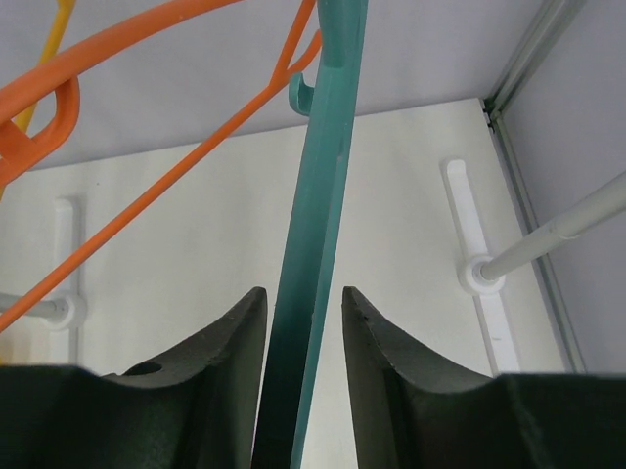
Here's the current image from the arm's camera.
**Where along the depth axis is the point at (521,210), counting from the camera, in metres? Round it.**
0.60 m

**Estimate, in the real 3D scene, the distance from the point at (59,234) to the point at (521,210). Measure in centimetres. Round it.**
73 cm

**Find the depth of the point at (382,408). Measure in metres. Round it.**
0.06 m

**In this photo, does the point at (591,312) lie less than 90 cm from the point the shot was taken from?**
yes

